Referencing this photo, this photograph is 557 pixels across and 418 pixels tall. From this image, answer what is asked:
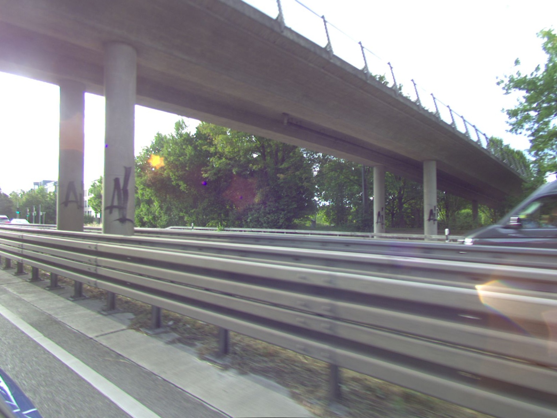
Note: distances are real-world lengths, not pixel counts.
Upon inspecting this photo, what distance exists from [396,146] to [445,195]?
74.3 ft

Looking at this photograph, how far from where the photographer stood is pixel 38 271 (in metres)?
9.15

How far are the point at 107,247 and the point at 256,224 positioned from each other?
68.8 ft

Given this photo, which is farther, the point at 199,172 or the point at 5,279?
the point at 199,172

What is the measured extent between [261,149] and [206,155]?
16.8ft

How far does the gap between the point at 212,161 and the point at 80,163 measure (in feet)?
66.6

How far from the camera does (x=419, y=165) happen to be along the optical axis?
2110 centimetres

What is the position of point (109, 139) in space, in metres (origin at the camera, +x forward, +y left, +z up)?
(6.73, 3.30, 1.32)

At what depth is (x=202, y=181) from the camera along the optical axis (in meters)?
29.6

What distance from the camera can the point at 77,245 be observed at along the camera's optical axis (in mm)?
5408

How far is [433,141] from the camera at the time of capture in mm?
15882

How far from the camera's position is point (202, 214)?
104 ft

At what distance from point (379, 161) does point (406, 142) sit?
12.7ft

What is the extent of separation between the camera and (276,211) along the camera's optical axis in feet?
80.6

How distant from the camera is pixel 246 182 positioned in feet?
92.0

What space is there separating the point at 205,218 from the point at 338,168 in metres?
13.5

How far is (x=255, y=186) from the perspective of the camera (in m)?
26.5

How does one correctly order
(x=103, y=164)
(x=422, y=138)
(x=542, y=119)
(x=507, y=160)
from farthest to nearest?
(x=507, y=160)
(x=542, y=119)
(x=422, y=138)
(x=103, y=164)

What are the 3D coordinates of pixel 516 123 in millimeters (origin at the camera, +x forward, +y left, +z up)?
(20052, -13718, 4779)

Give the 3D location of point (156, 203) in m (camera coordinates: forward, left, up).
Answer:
(37.32, 13.18, 0.61)

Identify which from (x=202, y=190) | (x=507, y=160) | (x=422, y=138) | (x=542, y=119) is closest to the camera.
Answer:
(x=422, y=138)

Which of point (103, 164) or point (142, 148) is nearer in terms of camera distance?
point (103, 164)

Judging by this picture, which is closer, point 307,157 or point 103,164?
point 103,164
